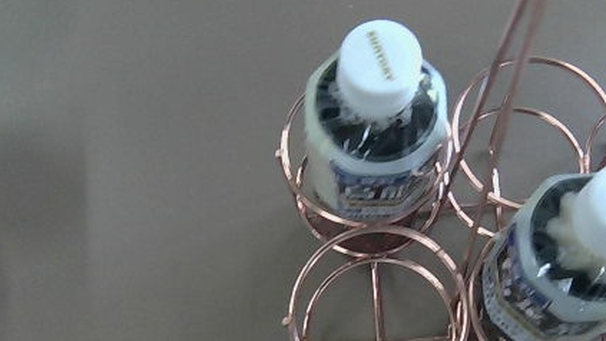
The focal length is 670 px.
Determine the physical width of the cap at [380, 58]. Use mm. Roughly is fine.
Approximately 29 millimetres

